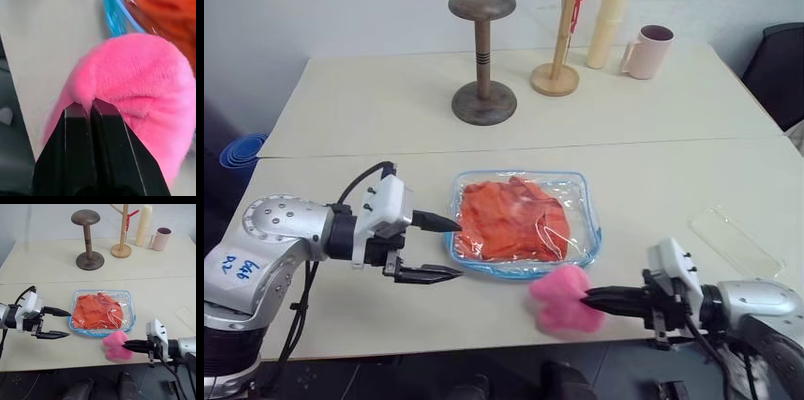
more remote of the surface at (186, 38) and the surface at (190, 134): surface at (186, 38)
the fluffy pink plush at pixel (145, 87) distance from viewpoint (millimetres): 104
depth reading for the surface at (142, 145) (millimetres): 72
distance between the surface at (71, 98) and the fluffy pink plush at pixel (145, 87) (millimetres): 30
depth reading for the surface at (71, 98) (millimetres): 101
